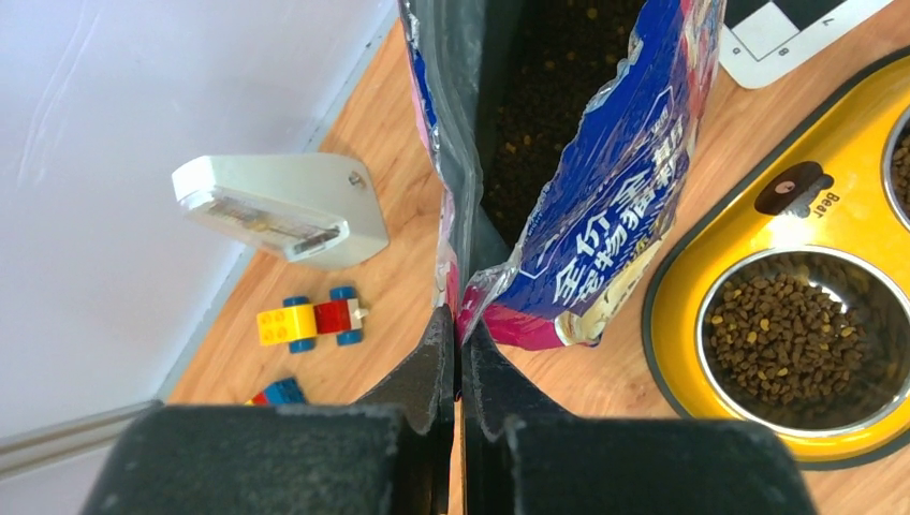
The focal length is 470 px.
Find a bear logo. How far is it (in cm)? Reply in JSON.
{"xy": [788, 195], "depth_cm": 34.6}
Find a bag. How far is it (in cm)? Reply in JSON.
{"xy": [547, 290], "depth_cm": 16.0}
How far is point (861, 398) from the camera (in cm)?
33.3
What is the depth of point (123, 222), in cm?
43.5
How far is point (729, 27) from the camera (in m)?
0.398
